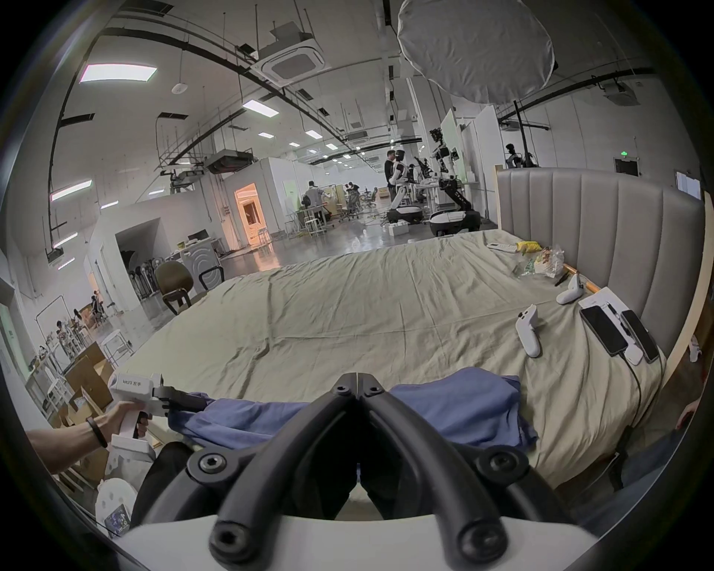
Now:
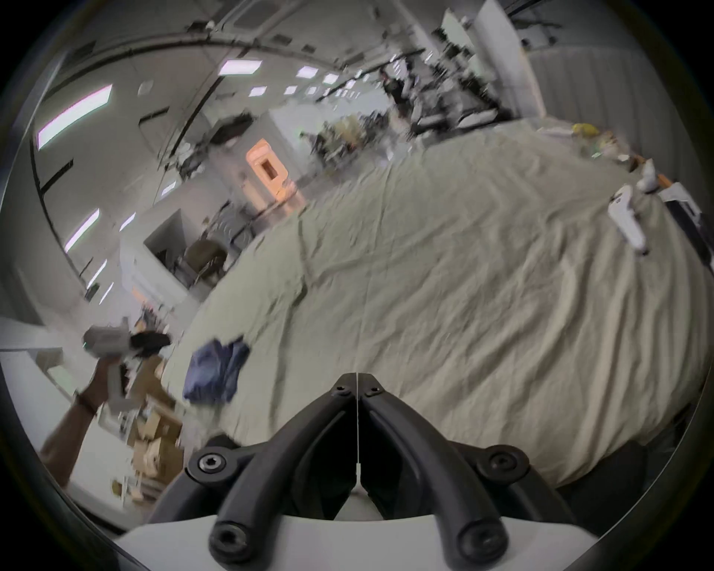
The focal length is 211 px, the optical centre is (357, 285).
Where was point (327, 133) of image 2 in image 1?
[314, 196]
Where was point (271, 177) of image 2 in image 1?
[250, 222]
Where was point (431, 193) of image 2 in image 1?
[380, 294]
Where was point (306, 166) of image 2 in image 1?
[285, 222]
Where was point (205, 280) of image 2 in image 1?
[165, 303]
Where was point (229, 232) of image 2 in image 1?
[199, 265]
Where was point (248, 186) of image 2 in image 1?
[228, 222]
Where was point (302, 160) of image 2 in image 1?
[283, 215]
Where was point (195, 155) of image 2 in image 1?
[190, 172]
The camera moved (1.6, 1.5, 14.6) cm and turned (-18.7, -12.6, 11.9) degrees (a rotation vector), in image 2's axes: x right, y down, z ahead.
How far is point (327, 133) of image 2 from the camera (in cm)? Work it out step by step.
Match in image 1: (314, 196)
Lens distortion: too large to triangulate
Estimated depth ≈ 515.4 cm
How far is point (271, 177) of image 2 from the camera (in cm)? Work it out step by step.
Match in image 1: (250, 222)
Lens distortion: too large to triangulate
Estimated depth ≈ 675.8 cm
